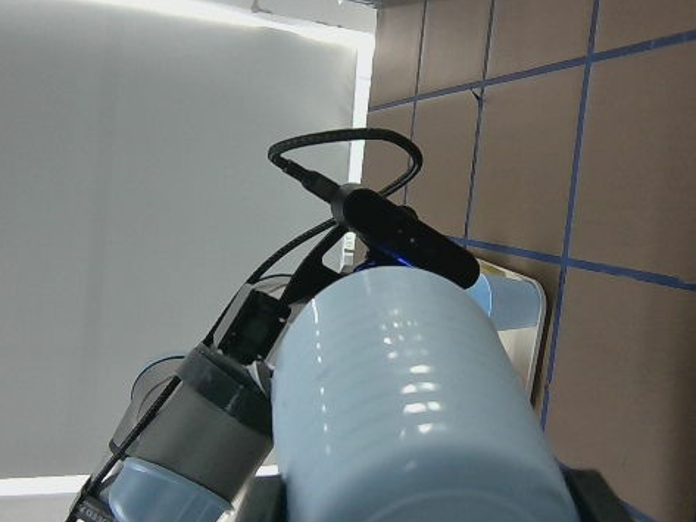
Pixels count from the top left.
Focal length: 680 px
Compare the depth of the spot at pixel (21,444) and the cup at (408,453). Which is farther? Checking the spot at pixel (21,444) against the cup at (408,453), the farther from the camera turns out to be the spot at pixel (21,444).
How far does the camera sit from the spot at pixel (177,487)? In camera coordinates, the spot at pixel (177,487) has a depth of 42.1 cm.
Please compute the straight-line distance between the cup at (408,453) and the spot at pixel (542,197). The distance separating the cup at (408,453) and the spot at pixel (542,197) is roughly 78.0 cm.
